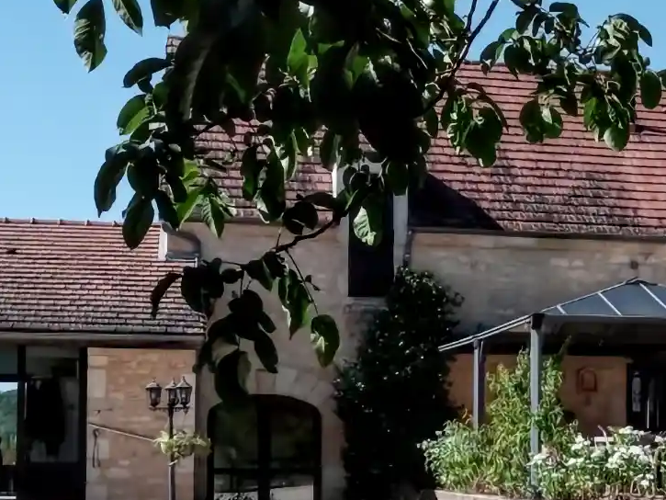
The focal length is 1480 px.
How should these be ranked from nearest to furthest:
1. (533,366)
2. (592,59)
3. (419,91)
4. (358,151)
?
(419,91), (358,151), (592,59), (533,366)

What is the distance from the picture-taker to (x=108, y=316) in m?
18.6

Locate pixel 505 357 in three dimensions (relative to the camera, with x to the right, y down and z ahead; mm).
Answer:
(2274, 1422, 19429)

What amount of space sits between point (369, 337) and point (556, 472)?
546 cm

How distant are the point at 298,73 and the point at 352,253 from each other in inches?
642

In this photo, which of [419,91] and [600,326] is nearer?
[419,91]

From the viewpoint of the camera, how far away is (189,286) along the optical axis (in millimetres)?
3069

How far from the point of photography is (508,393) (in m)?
15.2

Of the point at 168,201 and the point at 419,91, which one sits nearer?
the point at 419,91

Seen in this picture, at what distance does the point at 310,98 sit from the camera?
2563mm

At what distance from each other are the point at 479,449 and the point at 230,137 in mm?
12663

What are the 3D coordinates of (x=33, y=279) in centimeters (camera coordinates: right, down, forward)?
(-378, 40, 1951)

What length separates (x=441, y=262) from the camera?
1967cm

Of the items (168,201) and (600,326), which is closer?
(168,201)

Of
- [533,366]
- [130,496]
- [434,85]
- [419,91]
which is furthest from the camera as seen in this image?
[130,496]

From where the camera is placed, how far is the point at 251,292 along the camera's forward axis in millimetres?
3072

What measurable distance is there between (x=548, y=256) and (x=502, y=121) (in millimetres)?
15742

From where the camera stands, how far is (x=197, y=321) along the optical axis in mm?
18982

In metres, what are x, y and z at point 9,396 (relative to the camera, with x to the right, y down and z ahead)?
(-4.30, 1.98, 20.48)

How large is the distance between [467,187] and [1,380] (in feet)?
22.1

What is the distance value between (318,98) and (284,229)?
4.60ft

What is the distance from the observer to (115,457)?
1820 centimetres

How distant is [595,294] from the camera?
57.0 feet
